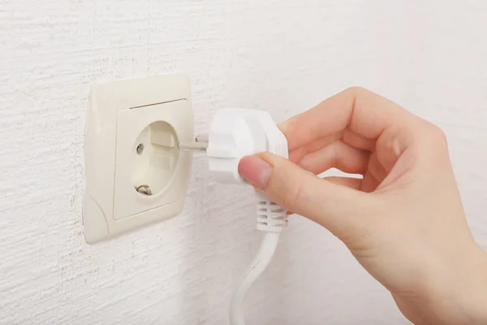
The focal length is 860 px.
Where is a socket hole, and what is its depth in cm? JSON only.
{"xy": [154, 158], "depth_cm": 44.2}
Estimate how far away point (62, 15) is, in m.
0.381
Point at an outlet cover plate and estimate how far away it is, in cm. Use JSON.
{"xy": [131, 165], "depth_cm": 42.4}
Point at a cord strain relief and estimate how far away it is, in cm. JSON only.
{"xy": [270, 216], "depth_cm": 43.5}
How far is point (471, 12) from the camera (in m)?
0.605
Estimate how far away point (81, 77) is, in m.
0.394
